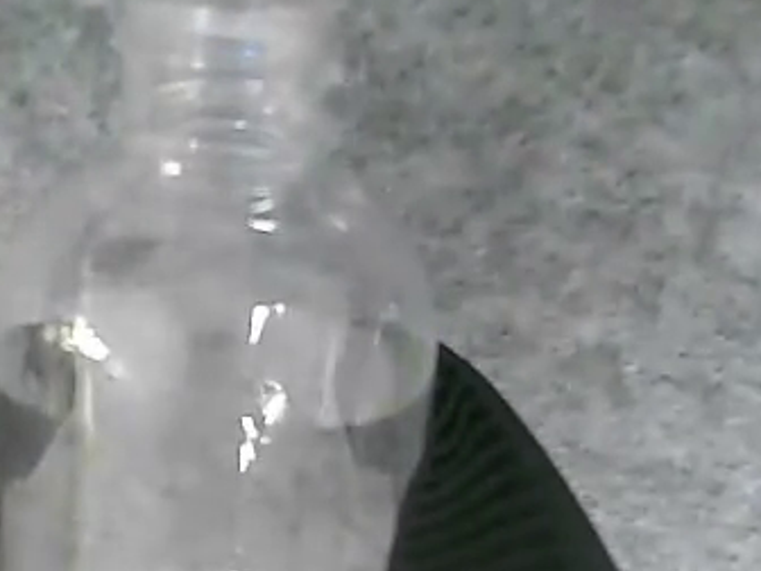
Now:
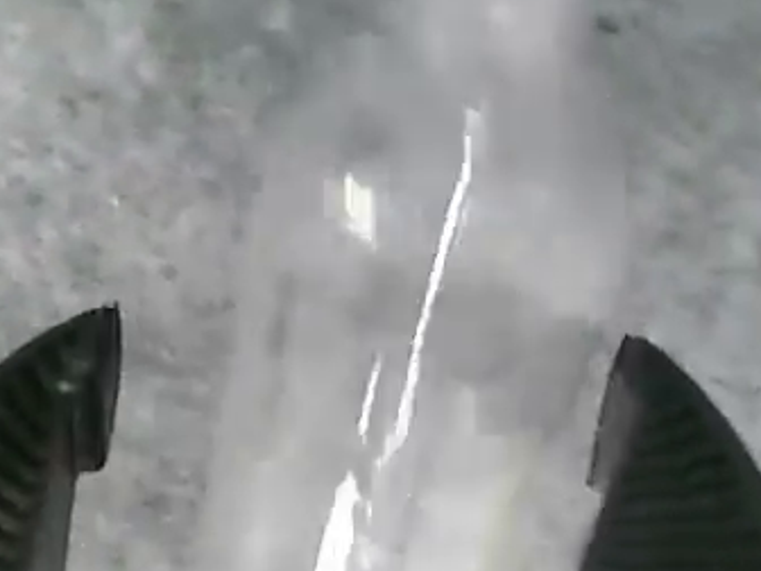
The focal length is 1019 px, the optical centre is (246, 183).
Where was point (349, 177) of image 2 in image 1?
moved
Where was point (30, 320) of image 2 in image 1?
out of view
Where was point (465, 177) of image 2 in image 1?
moved
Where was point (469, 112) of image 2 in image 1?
moved
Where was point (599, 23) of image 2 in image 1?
out of view
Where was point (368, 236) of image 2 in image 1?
moved
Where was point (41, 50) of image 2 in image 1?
out of view
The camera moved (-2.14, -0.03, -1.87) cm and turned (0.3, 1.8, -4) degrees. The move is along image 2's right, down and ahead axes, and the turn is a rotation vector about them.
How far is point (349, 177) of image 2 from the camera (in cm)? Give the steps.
Match in image 1: it moved, so can't triangulate
Depth by eye ≈ 13.7 cm
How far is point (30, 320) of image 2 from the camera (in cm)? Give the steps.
Match in image 1: out of view, so can't triangulate
Depth by eye ≈ 15.3 cm
